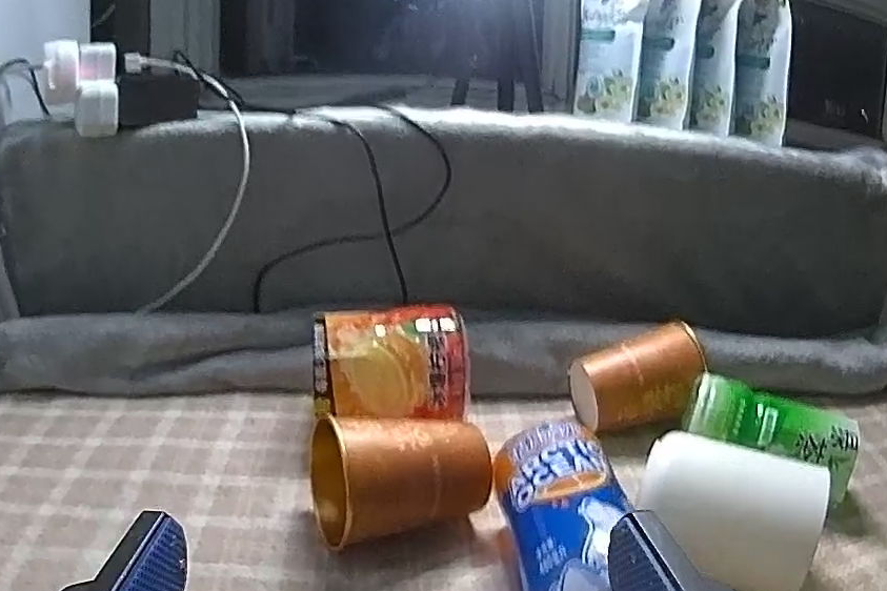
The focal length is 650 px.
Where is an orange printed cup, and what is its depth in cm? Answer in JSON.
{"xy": [396, 358], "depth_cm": 38.3}
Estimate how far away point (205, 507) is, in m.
0.349
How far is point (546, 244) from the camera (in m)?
0.479
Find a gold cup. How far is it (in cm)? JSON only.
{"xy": [401, 479], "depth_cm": 30.5}
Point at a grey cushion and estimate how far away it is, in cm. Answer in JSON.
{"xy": [454, 216], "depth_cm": 46.9}
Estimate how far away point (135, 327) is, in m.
0.454
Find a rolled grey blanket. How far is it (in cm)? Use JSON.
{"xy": [159, 352], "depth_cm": 45.4}
